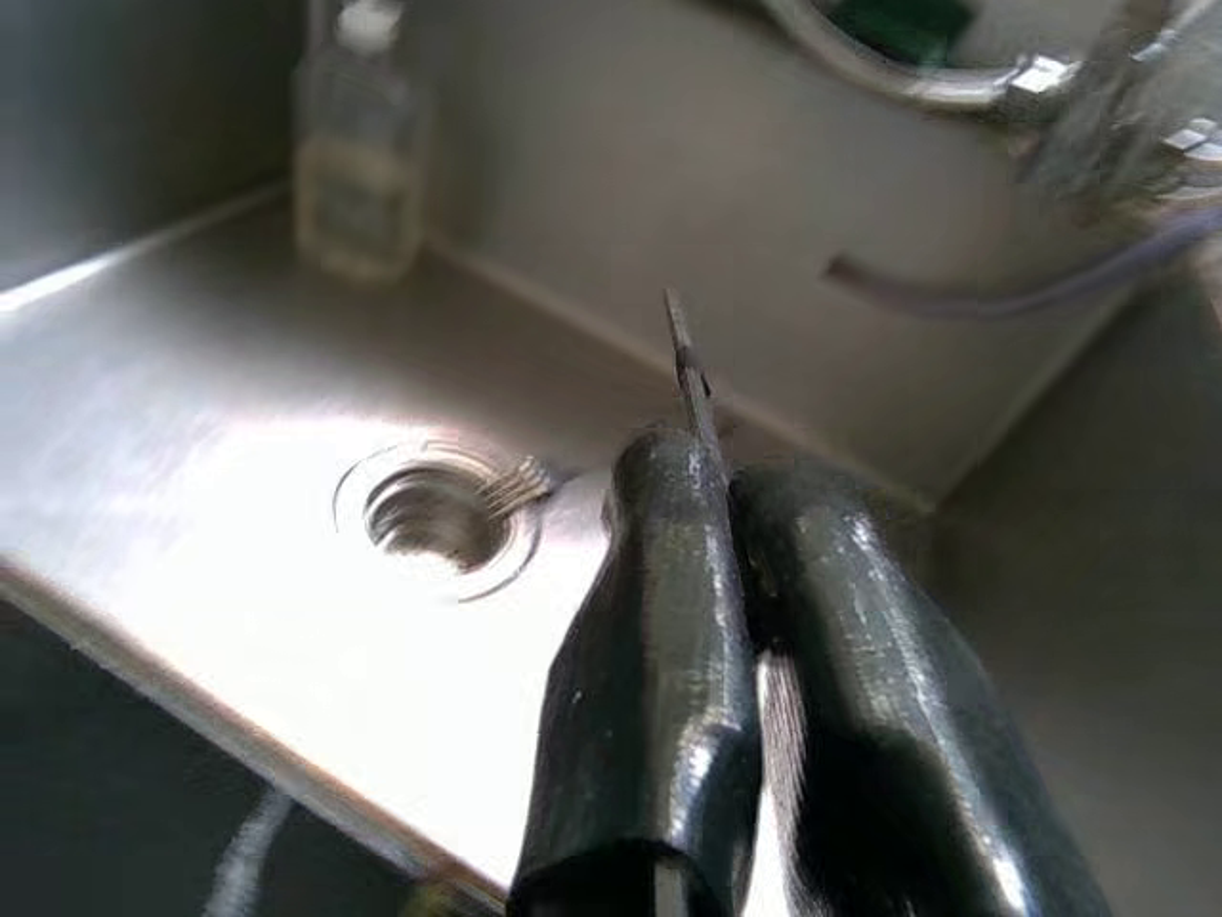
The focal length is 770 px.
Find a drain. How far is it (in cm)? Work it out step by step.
Pixel: (413, 501)
Edges: (349, 470), (533, 545)
Size in the image = √((533 − 349)² + (545 − 470)²) = 199 px
Real size ≈ 10.8 cm
Depth = focal length × real size / size in the image = 770 × 10.8 / 199 = 41.8 cm
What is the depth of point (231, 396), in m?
0.424
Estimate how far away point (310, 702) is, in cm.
32.7
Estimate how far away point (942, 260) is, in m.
0.422
